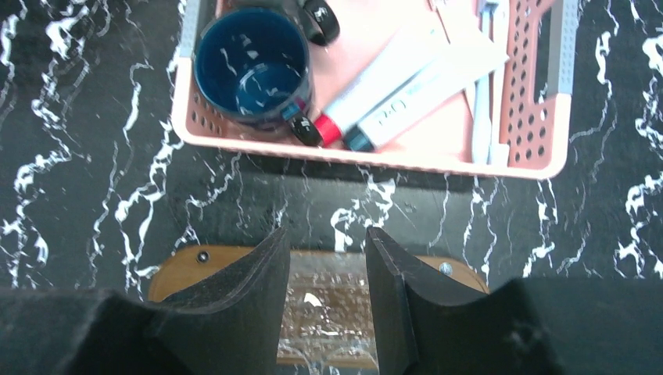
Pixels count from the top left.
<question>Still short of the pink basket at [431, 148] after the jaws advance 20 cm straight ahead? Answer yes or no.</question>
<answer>No.</answer>
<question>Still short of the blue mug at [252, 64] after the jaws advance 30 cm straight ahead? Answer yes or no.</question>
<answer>No.</answer>
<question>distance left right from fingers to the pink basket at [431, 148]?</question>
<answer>Right: 11 cm.</answer>
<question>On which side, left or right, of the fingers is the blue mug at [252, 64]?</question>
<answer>Left.</answer>
